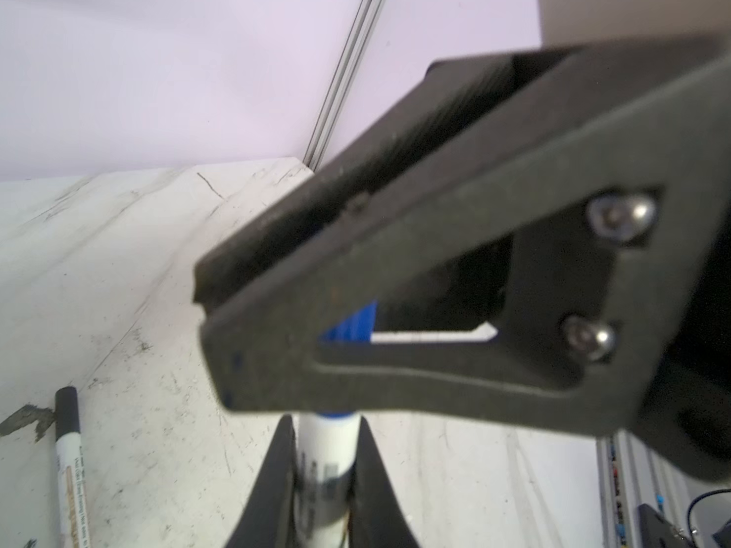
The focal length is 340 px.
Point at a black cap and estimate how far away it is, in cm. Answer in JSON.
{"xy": [66, 396], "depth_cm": 24.7}
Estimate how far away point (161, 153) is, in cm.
51.3
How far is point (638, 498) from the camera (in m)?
0.423
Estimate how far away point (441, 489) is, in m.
0.323
